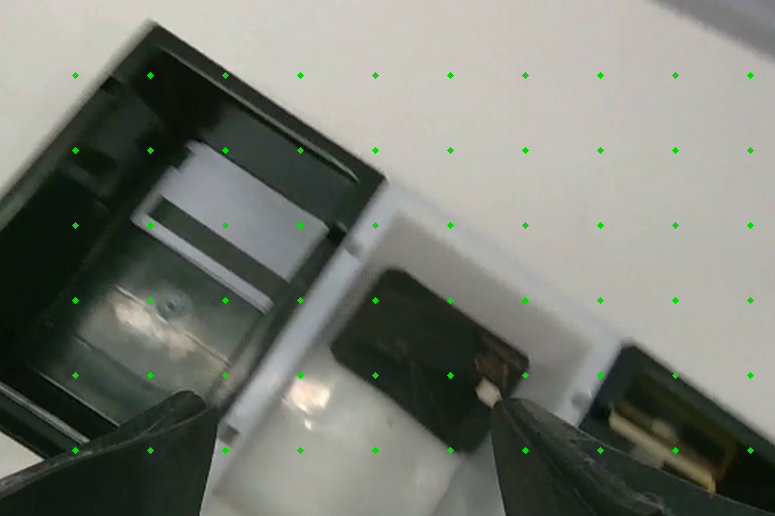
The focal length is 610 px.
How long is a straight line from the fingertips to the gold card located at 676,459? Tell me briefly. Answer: Around 19.0cm to the gold card located at 676,459.
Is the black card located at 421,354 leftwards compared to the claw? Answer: No.
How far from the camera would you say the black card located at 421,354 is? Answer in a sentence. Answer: Its depth is about 31.2cm.
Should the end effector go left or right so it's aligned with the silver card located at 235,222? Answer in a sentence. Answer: Pretty sure it's left.
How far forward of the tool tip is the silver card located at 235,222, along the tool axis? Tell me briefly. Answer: Around 16.7cm forward.
